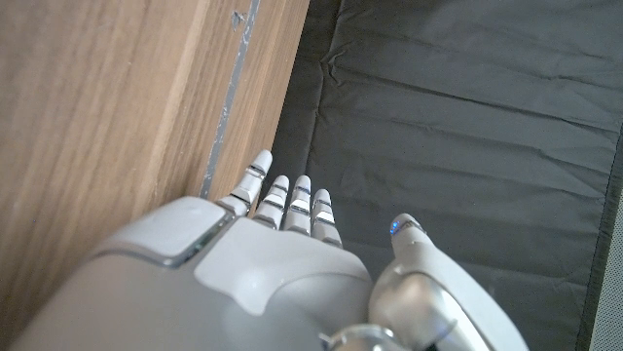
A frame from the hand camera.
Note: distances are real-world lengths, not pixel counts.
- measured distance the point at (528, 30) to the point at (563, 249): 50.8 cm
- depth to the point at (378, 60): 54.9 cm
- the point at (501, 210) camera range: 53.0 cm
